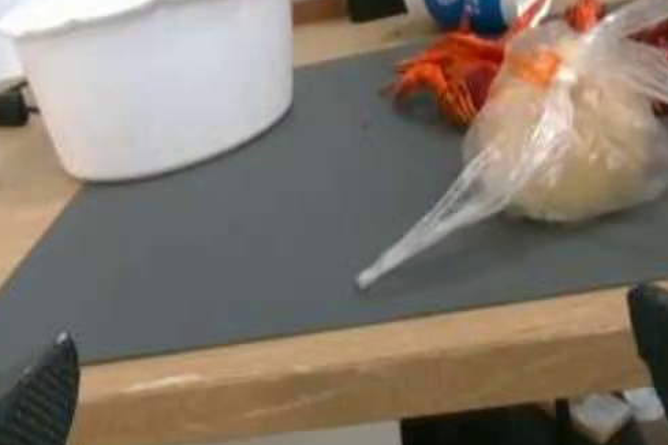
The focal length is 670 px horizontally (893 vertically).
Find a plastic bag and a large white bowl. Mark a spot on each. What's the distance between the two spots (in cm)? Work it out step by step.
Plastic bag: at (564, 146), depth: about 26.9 cm
Large white bowl: at (159, 64), depth: about 42.5 cm
Gap in the image plane: about 20.6 cm
Depth gap = 42.5 - 26.9 = 15.6 cm
Total distance = sqrt(gap in the image plane^2 + depth gap^2) = sqrt(20.6^2 + 15.6^2) = 25.8 cm
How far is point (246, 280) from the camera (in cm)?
31.9
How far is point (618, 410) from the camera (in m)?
1.248
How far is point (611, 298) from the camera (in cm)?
25.0
